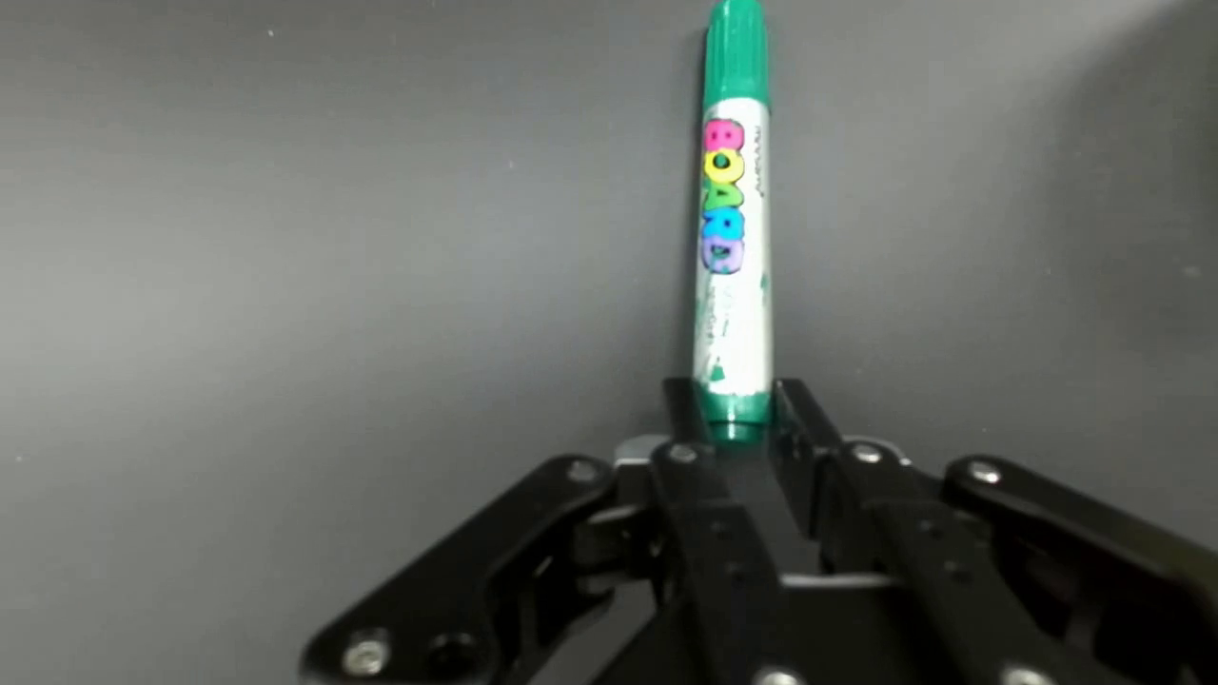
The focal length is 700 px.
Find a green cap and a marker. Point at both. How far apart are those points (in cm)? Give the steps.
Green cap: pixel (737, 63), depth ≈ 18.4 cm
Marker: pixel (734, 326), depth ≈ 17.1 cm
Difference in the image plane ≈ 7.0 cm
Depth difference = 18.4 − 17.1 = 1.3 cm
Straight-line distance = √(difference in the image plane² + depth difference²) = √(7.0² + 1.3²) = 7.1 cm
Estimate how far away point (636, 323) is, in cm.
19.1
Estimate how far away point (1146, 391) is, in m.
0.189
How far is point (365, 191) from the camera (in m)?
0.195
